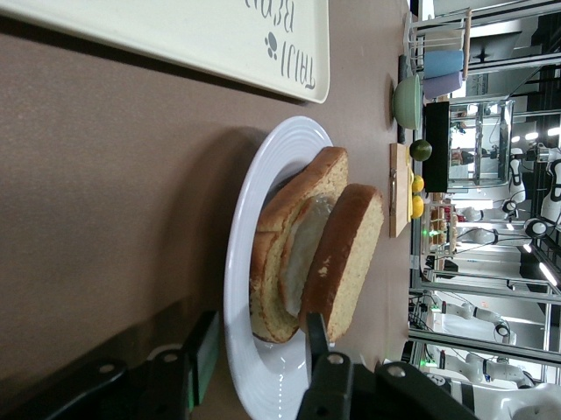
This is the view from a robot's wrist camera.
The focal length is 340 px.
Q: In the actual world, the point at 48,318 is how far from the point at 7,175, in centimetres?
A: Around 5.1 cm.
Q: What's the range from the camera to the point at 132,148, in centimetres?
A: Around 15.0 cm.
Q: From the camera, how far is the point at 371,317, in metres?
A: Around 0.659 m.
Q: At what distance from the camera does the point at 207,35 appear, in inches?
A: Around 7.5 in.
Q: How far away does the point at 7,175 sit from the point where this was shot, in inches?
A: Around 4.2 in.
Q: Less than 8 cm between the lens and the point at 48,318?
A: No.
